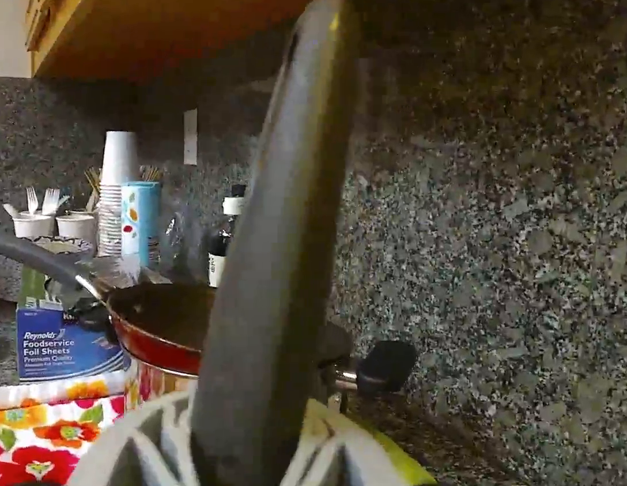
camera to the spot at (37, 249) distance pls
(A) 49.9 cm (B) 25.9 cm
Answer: A
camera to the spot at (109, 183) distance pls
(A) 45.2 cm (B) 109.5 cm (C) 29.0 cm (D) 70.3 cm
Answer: B
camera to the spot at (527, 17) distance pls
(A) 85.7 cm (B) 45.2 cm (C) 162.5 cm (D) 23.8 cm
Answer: B
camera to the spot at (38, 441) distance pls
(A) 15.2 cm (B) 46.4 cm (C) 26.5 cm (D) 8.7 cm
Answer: B
